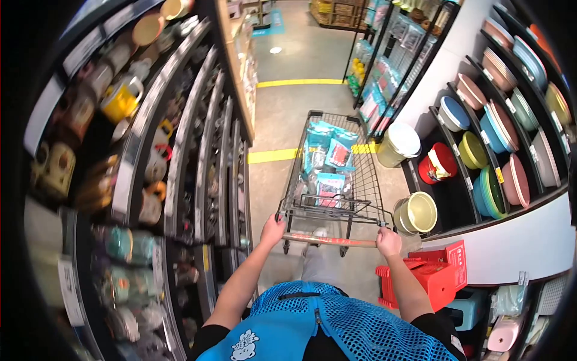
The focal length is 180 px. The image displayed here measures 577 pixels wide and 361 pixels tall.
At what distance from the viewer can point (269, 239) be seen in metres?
0.52

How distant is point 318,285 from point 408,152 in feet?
4.55

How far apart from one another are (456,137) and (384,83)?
75.6cm

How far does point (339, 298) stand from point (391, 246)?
0.32 meters

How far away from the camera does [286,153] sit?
1677 mm

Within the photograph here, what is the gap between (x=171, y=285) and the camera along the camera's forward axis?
0.966 feet

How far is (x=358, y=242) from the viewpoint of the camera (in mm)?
589

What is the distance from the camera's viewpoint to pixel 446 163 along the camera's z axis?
1.27 m

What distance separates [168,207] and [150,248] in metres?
0.12

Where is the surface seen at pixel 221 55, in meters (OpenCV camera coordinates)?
(-0.450, -0.712, 0.772)

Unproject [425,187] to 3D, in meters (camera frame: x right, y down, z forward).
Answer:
(1.210, 0.042, 1.518)

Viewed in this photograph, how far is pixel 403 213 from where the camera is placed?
1.30 meters

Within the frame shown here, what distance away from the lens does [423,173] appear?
1505 mm

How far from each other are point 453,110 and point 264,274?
6.303ft

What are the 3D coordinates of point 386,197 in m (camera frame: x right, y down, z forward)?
(0.812, 0.132, 1.648)

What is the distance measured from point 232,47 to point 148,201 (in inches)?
38.00

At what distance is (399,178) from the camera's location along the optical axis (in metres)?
1.70

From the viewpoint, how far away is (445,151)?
50.72 inches
